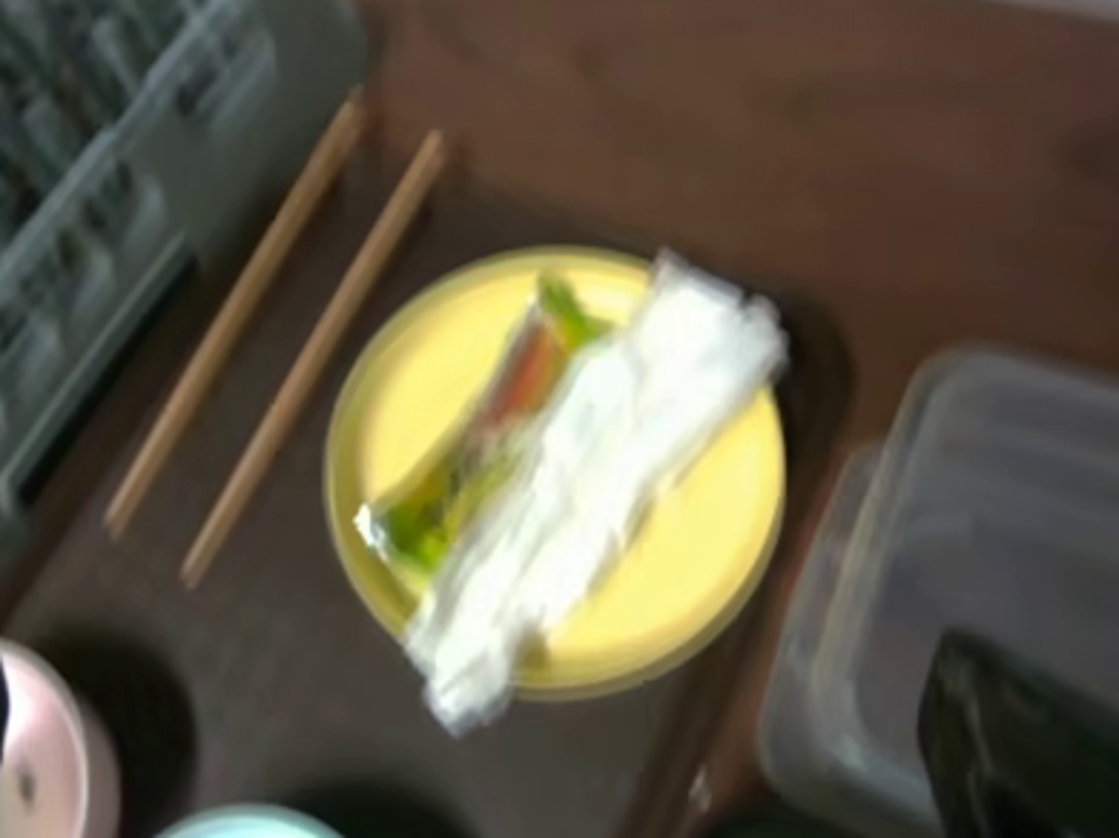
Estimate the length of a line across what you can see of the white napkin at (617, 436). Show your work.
Physical span ≈ 19.4 cm
Edges: (426, 672), (737, 290)
Apparent span = √((737 − 426)² + (672 − 290)²) = 493 px
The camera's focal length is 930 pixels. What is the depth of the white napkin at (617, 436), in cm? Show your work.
Distance = focal length × physical span / apparent span = 930 × 19.4 / 493 = 36.6 cm
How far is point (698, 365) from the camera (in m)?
0.36
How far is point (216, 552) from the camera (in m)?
0.41
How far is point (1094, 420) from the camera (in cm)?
35.8
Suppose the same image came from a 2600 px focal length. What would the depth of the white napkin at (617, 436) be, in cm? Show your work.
Distance = focal length × physical span / apparent span = 2600 × 19.4 / 493 = 102.3 cm
